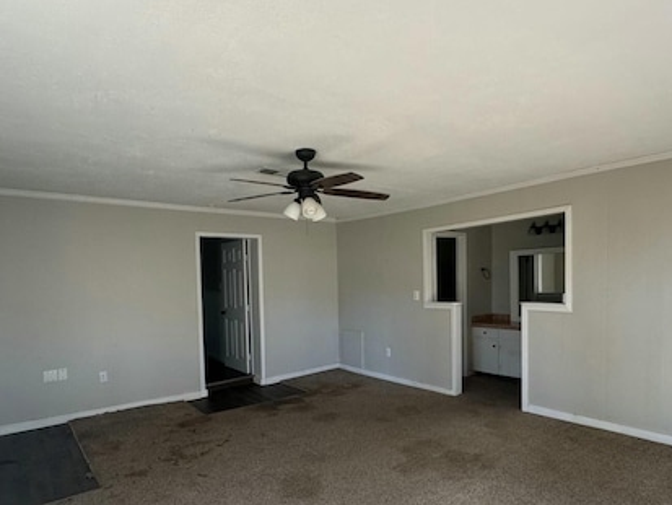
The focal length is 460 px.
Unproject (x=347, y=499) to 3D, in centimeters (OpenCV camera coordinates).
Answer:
(8, 166, 292)

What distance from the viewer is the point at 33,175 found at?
4.16m

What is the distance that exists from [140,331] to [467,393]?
13.2ft

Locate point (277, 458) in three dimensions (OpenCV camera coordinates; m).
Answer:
(-0.48, 1.71, 3.65)

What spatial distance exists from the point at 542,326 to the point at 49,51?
14.8 feet

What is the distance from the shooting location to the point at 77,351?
4.96m

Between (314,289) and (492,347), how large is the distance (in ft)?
8.94

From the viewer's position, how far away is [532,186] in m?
4.71

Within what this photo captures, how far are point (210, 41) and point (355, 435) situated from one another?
11.2 ft

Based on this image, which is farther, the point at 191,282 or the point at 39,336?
the point at 191,282

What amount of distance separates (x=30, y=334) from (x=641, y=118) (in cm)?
562

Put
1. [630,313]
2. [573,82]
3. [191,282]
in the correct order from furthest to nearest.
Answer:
[191,282], [630,313], [573,82]

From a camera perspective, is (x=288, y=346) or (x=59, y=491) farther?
(x=288, y=346)

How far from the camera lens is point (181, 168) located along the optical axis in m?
4.01

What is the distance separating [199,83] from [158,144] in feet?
3.65

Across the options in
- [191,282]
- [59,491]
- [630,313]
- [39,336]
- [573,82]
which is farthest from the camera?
[191,282]

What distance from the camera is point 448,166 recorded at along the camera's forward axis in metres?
4.07

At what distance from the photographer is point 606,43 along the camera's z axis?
6.62 ft

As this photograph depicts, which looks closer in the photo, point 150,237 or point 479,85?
point 479,85

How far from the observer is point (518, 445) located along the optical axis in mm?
3769

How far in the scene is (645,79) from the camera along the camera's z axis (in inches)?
93.4

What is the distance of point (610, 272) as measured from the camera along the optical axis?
13.4ft

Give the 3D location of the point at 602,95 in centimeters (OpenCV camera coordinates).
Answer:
(147, -85, 256)
